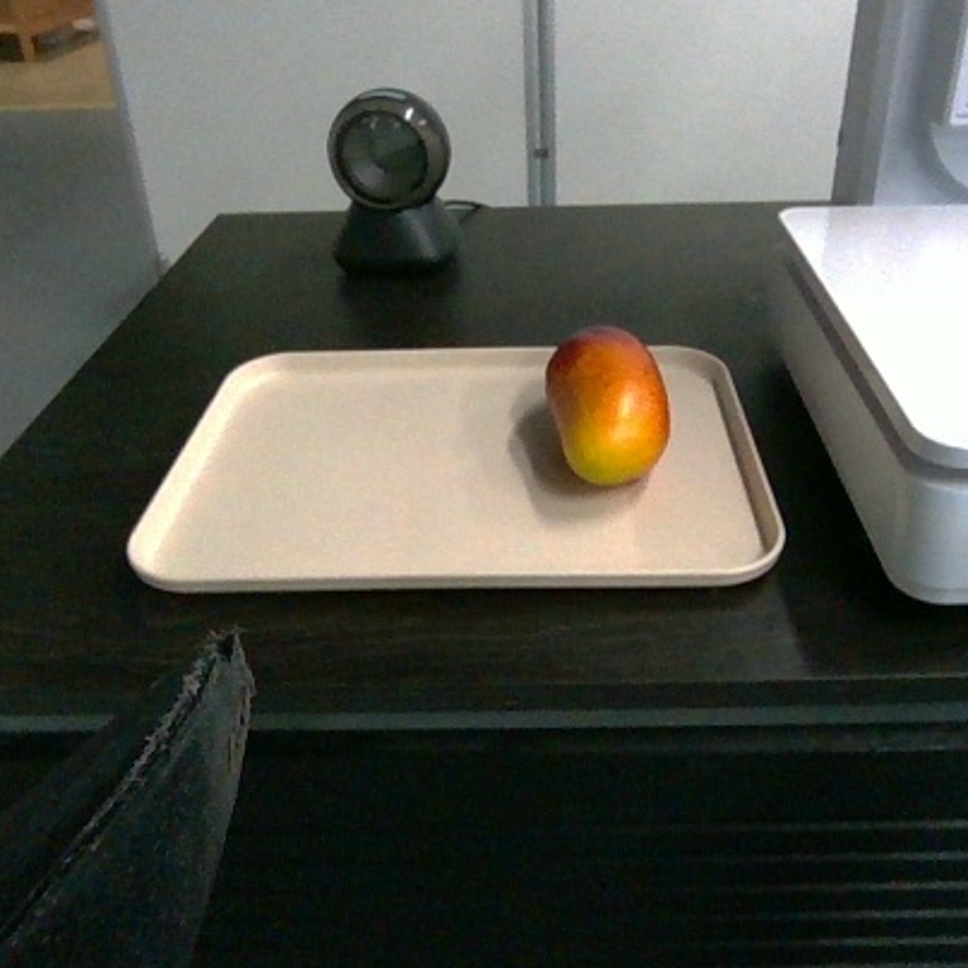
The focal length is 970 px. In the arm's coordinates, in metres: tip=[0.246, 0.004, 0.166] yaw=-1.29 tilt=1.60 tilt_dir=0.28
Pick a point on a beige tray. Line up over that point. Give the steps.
Beige tray: pixel (356, 479)
Where the gripper would land: below the image
Offset right in the image: about -0.107 m
Offset up in the image: about 0.351 m
Image right, in the arm's axes = (cos(yaw), sin(yaw)) = (cos(-1.29), sin(-1.29)) = (0.277, -0.961)
Image up, in the arm's axes = (-sin(yaw), cos(yaw)) = (0.961, 0.277)
Move = offset right * image right + offset up * image up = -0.107 * (0.277, -0.961) + 0.351 * (0.961, 0.277) = (0.308, 0.200) m
New position = tip + move = (0.246, 0.004) + (0.308, 0.200) = (0.554, 0.204) m
Distance to move = sqrt(0.308^2 + 0.200^2) = 0.367 m
Lined up before moving (within 0.02 m)? 0.367 >= 0.02, so no
